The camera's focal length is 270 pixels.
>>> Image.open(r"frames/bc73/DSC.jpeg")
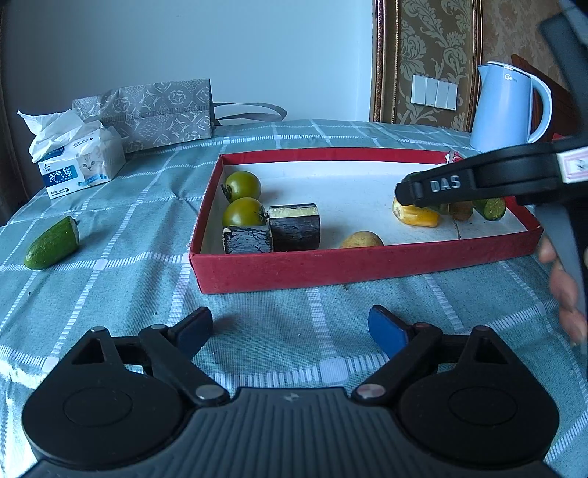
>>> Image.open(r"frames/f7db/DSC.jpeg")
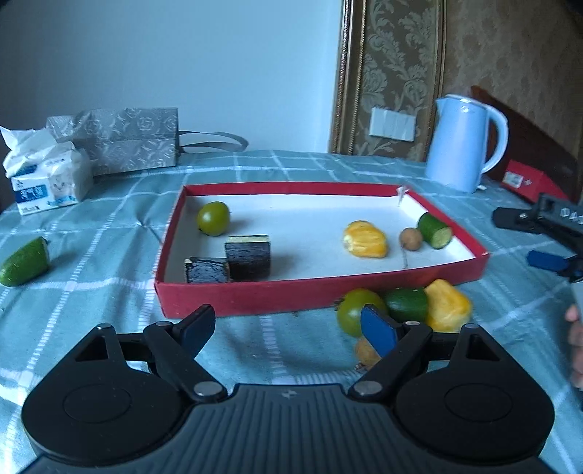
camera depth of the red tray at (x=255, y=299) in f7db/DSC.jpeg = 0.180 metres
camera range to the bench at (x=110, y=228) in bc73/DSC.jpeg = 0.244 metres
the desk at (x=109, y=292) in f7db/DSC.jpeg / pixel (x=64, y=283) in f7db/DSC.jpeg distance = 0.061 metres
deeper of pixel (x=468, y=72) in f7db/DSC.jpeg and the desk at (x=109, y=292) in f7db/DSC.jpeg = pixel (x=468, y=72) in f7db/DSC.jpeg
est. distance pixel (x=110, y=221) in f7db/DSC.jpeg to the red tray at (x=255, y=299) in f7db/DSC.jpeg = 0.240 metres
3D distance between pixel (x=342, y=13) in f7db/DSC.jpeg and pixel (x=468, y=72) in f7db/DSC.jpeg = 0.628 metres
